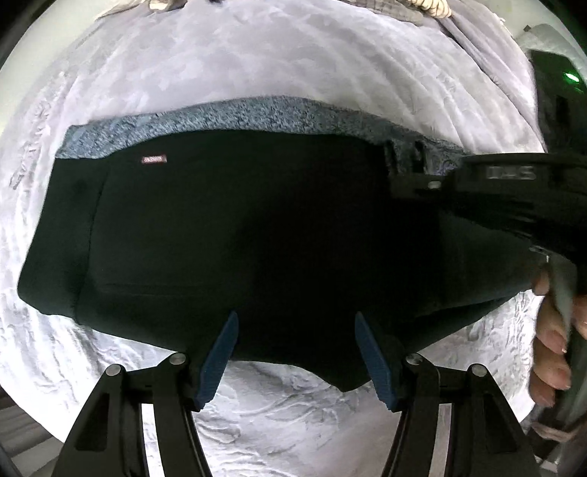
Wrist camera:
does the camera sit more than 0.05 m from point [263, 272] Yes
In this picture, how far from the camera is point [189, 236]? 0.144 m
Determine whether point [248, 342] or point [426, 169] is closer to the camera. Point [248, 342]
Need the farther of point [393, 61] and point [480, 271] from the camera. Point [393, 61]
